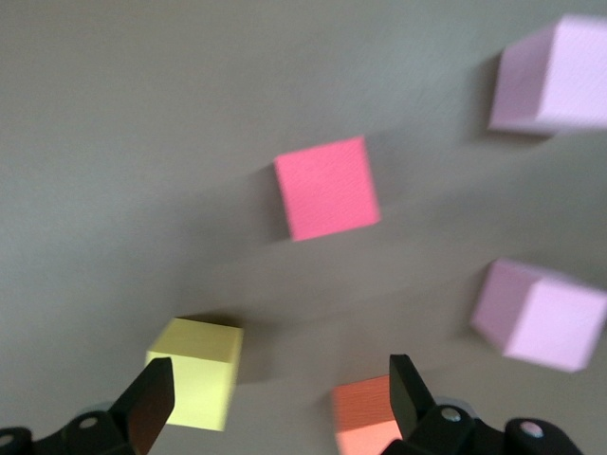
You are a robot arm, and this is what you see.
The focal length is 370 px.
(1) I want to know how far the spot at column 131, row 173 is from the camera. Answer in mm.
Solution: 305 millimeters
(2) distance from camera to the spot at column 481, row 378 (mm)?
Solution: 346 millimeters
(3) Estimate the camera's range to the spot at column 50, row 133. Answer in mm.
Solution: 298 millimeters
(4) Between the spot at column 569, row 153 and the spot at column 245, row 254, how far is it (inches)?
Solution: 11.4 inches
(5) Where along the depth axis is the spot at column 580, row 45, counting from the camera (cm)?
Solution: 23.5 centimeters
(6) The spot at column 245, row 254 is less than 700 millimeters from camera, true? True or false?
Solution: true
